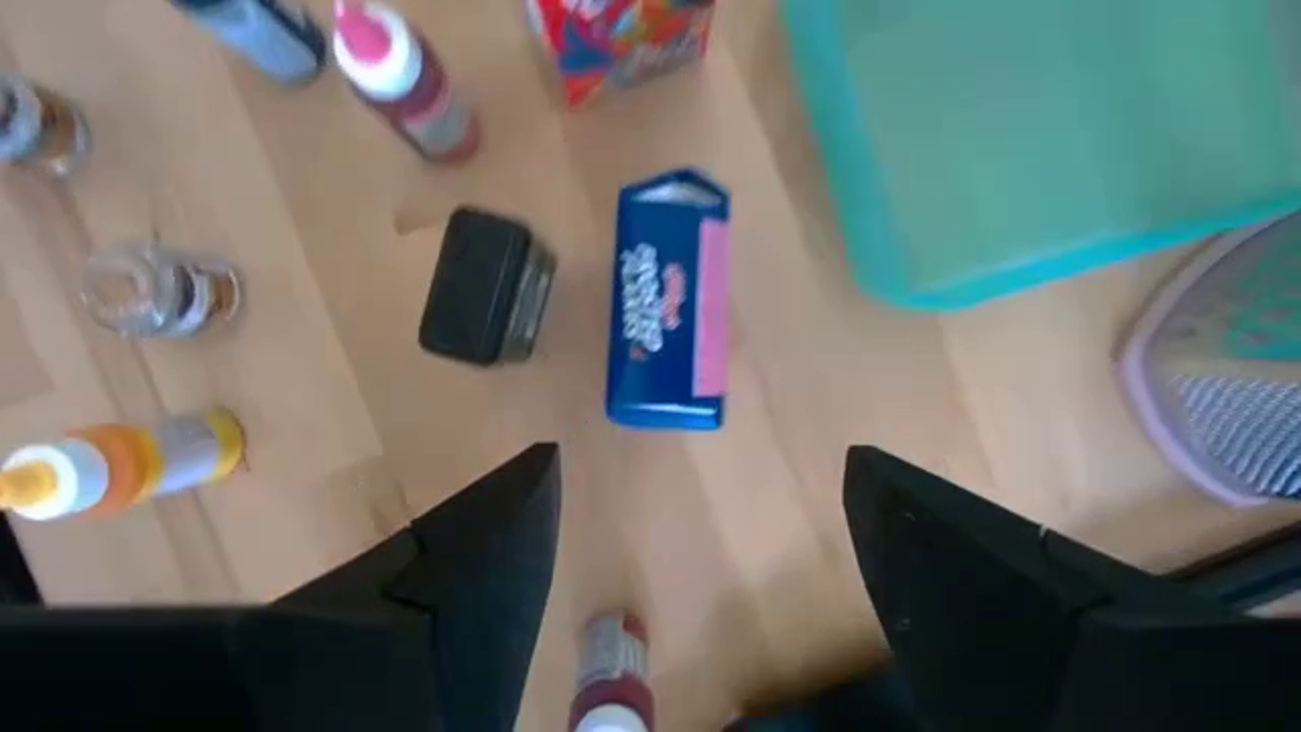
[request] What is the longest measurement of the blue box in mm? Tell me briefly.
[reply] Maybe 81 mm.
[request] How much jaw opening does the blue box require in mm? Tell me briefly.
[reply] Maybe 36 mm.
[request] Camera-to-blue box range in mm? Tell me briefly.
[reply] That's 203 mm.
